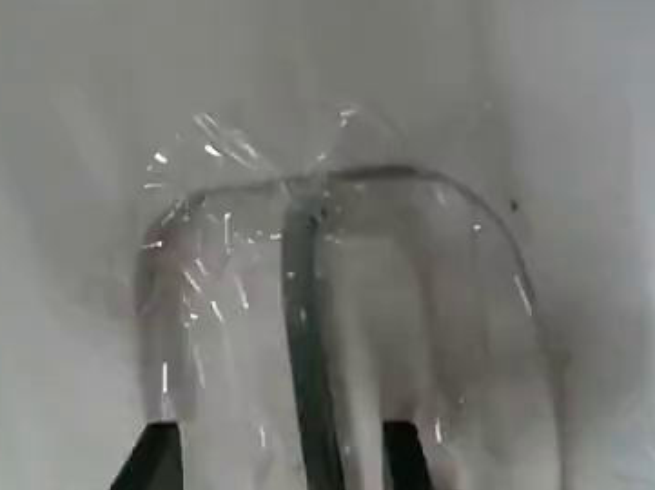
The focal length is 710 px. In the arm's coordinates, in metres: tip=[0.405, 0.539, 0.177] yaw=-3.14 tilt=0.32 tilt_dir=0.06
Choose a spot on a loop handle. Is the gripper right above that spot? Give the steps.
Loop handle: at (318, 420)
Going straight down, the gripper lands at: (317, 408)
Offset right in the picture ≈ 0.000 m
Offset up in the picture ≈ -0.003 m
Picture right, in the arm's axes = (cos(yaw), sin(yaw)) = (cos(-3.14), sin(-3.14)) = (-1.000, -0.002)
Picture up, in the arm's axes = (-sin(yaw), cos(yaw)) = (0.002, -1.000)
Move = offset right × picture right + offset up × picture up = 0.000 × (-1.000, -0.002) + (-0.003) × (0.002, -1.000) = (0.000, 0.003) m
Target = tip + move = (0.405, 0.539) + (0.000, 0.003) = (0.405, 0.542) m
Length of the move = √(0.000² + 0.003²) = 0.003 m
Lined up (within 0.02 m)? 0.003 < 0.02, so yes
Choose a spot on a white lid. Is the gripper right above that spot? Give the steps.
White lid: at (51, 166)
Going straight down, the gripper lands at: (317, 408)
Offset right in the picture ≈ -0.079 m
Offset up in the picture ≈ 0.059 m
Picture right, in the arm's axes = (cos(yaw), sin(yaw)) = (cos(-3.14), sin(-3.14)) = (-1.000, -0.002)
Picture up, in the arm's axes = (-sin(yaw), cos(yaw)) = (0.002, -1.000)
Move = offset right × picture right + offset up × picture up = -0.079 × (-1.000, -0.002) + 0.059 × (0.002, -1.000) = (0.079, -0.059) m
Target = tip + move = (0.405, 0.539) + (0.079, -0.059) = (0.484, 0.480) m
Length of the move = √(0.079² + (-0.059)²) = 0.099 m
Lined up (within 0.02 m)? 0.099 ≥ 0.02, so no
